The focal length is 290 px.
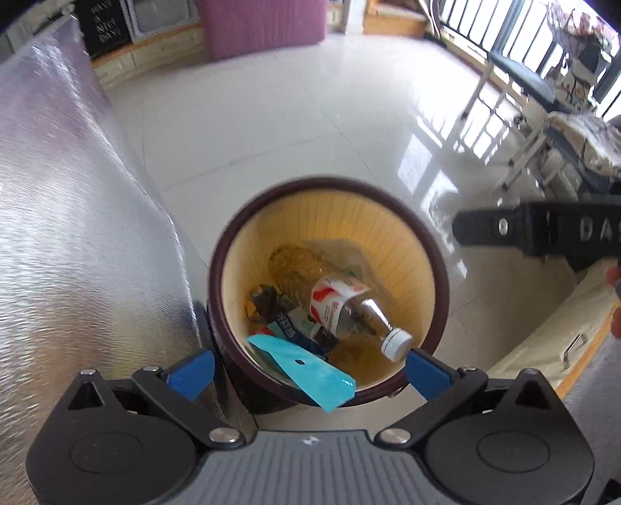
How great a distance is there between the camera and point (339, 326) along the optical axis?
0.978ft

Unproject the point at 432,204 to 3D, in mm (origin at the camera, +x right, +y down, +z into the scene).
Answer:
(448, -282, 952)

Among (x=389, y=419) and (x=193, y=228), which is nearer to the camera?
(x=389, y=419)

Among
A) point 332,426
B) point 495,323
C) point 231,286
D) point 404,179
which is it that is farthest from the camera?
point 404,179

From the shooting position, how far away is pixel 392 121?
3.656ft

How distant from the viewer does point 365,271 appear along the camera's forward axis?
34.9 cm

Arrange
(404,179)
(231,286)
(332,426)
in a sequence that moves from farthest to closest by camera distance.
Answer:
(404,179) → (332,426) → (231,286)

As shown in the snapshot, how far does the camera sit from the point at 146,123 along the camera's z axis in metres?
1.055

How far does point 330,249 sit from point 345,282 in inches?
2.71

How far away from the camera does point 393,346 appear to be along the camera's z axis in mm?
265

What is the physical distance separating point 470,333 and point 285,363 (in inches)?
29.75

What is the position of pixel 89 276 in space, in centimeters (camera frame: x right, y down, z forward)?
(-17.4, -0.5, 18.2)

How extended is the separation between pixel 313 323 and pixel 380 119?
1132mm

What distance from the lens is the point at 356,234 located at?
1.202ft

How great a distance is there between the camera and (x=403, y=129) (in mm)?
1096

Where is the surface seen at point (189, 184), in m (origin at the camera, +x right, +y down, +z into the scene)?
(-0.424, -0.347, 0.924)

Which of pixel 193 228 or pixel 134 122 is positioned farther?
pixel 134 122

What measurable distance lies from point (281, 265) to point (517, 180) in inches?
51.91

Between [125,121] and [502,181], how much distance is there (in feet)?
6.036

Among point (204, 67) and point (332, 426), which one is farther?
point (204, 67)

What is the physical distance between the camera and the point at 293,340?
35.2 cm

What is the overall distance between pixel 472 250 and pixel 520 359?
0.440 m

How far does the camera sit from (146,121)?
106.3 centimetres
